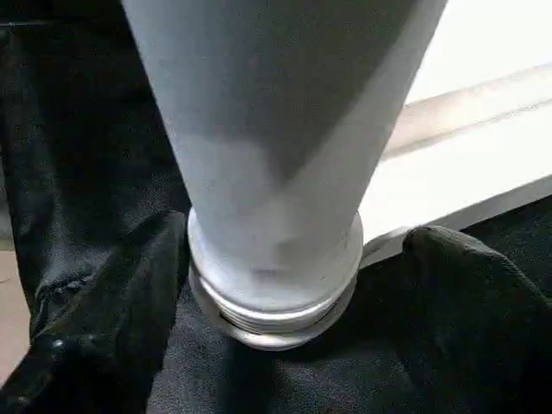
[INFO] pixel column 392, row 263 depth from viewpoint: 15 centimeters
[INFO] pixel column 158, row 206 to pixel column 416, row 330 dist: 13 centimeters
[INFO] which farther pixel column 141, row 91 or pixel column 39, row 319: Pixel column 141, row 91
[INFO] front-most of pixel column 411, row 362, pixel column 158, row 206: Pixel column 411, row 362
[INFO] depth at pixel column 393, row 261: 15 centimeters
